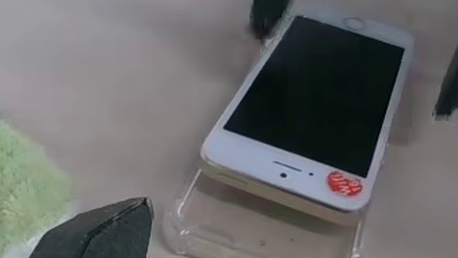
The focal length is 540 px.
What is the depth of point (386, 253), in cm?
16.7
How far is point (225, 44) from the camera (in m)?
0.235
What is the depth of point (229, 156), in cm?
16.4
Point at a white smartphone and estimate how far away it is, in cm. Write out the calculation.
Location: (298, 140)
Edges: (243, 84), (388, 132)
Span in pixels = sqrt((388 - 243)^2 + (132 - 84)^2) = 153 px
True span: about 5.4 cm
Distance from the camera = focal length * true span / span in pixels = 540 * 5.4 / 153 = 19.1 cm
